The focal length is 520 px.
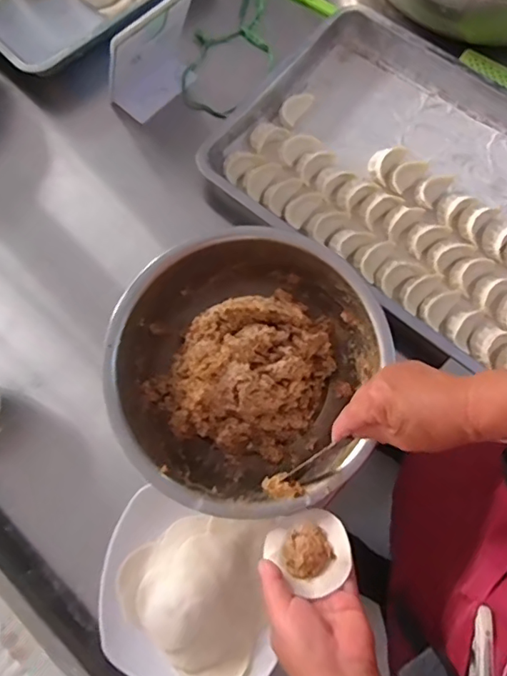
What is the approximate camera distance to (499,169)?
67.2cm

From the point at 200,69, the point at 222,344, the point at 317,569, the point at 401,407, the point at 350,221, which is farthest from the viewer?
the point at 200,69

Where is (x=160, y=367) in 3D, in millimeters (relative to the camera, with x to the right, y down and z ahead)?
(-107, 30, 616)

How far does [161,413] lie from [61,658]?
0.223 metres

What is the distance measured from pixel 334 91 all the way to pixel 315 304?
31.2 centimetres

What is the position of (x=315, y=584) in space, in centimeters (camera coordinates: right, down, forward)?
(5.2, 20.1, 46.6)

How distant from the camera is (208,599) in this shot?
1.673 feet

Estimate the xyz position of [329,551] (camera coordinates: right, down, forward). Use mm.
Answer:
(67, 180, 479)

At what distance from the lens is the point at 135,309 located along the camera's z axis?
55.2 cm

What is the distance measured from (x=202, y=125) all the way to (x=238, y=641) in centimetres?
61.8

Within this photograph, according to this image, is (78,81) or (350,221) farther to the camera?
(78,81)

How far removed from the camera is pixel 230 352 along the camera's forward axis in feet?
1.728

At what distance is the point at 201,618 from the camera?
508 millimetres

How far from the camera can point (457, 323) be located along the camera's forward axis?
0.597 meters

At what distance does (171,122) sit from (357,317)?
400mm

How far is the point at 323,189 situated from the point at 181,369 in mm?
294

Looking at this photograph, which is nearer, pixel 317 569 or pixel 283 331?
pixel 317 569

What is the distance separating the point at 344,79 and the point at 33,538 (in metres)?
0.681

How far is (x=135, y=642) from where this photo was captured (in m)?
0.530

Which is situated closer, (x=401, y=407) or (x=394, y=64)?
(x=401, y=407)

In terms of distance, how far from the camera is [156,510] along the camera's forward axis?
1.801ft

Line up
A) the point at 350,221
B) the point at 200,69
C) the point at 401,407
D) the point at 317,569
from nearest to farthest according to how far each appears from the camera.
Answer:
the point at 401,407, the point at 317,569, the point at 350,221, the point at 200,69

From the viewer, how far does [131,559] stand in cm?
54.8
